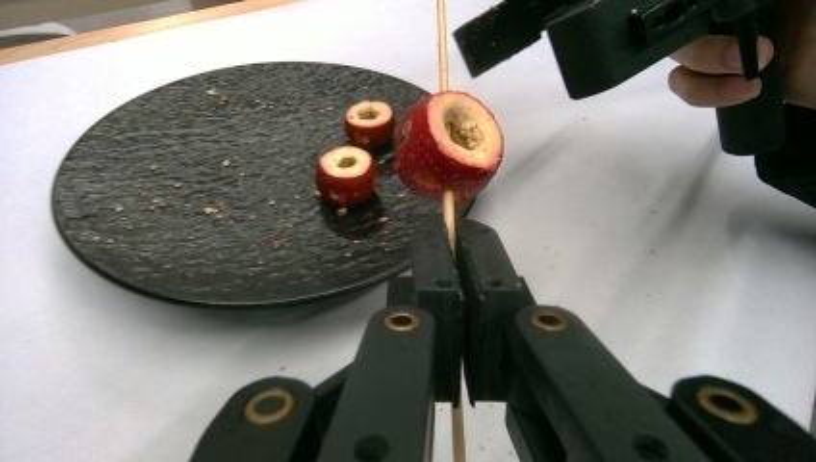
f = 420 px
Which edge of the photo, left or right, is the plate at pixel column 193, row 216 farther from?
Right.
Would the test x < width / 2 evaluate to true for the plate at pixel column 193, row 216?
Yes.
